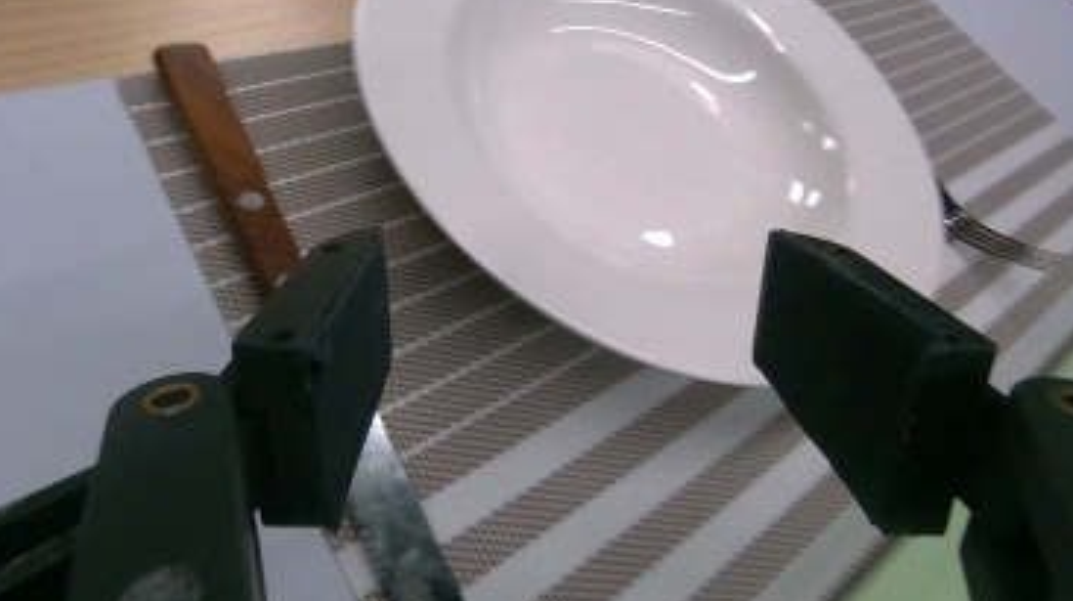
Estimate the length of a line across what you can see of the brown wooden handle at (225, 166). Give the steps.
Real span ≈ 1.4 cm
Edge pixels: (206, 175), (254, 154)
Apparent span = √((254 - 206)² + (175 - 154)²) = 52 px
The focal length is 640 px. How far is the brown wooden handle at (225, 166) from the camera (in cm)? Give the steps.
Depth = focal length × real span / apparent span = 640 × 1.4 / 52 = 17.2 cm
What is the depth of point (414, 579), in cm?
15.0
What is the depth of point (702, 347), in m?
0.169
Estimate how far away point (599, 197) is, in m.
0.220
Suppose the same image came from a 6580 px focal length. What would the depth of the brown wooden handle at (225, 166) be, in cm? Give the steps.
Depth = focal length × real span / apparent span = 6580 × 1.4 / 52 = 177.2 cm
